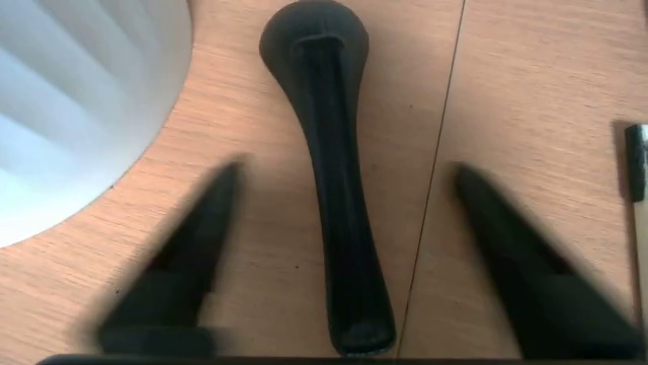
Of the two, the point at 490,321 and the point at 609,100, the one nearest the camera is the point at 490,321.
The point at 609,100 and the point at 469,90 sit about 0.06 metres from each other.
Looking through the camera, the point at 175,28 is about 0.15 metres away.
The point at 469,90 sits 0.15 metres from the camera.
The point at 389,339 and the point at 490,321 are 0.04 metres apart.
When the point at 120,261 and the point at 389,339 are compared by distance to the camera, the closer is the point at 389,339.
